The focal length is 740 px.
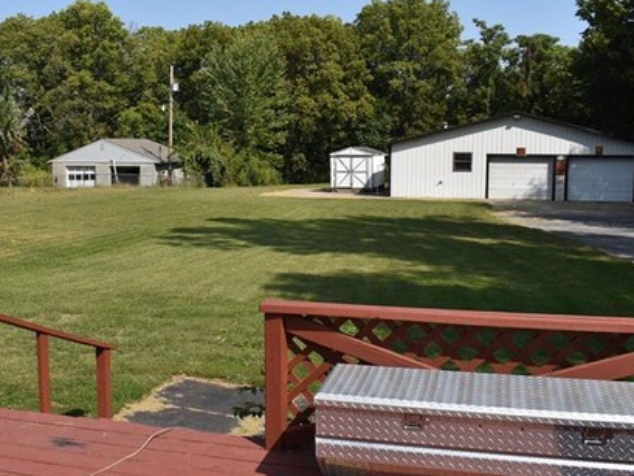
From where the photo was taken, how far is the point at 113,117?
6190 centimetres

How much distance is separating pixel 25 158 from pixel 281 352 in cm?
4605

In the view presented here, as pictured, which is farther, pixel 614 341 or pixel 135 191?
pixel 135 191

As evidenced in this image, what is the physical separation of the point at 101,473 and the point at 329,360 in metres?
1.33

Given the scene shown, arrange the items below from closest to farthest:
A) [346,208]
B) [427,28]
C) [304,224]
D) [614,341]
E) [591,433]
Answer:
[591,433] → [614,341] → [304,224] → [346,208] → [427,28]

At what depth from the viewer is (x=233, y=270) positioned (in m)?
13.6

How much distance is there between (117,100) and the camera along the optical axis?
61.5m

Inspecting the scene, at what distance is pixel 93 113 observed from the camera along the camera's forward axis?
59407 mm

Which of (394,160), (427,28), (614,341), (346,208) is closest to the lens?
(614,341)

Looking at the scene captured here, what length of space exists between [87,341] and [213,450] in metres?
2.22

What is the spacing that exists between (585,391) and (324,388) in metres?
1.16

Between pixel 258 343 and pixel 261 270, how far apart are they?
15.9 feet

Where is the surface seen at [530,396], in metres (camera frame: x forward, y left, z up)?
(3.35, -0.93, -0.69)

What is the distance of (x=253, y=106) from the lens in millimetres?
53965

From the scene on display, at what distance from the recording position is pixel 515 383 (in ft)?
11.7

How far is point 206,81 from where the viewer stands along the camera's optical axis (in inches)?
2246

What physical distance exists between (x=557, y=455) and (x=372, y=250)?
13.3m

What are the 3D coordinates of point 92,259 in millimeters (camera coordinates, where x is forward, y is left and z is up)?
(14950, 4627, -448)

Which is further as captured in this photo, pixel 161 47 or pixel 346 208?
pixel 161 47

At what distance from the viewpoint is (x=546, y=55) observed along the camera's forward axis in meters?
56.5

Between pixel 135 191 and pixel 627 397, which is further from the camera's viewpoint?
pixel 135 191

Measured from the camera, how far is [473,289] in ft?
38.5

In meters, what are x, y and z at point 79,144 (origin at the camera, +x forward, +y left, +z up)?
(58.62, 19.21, 7.54)
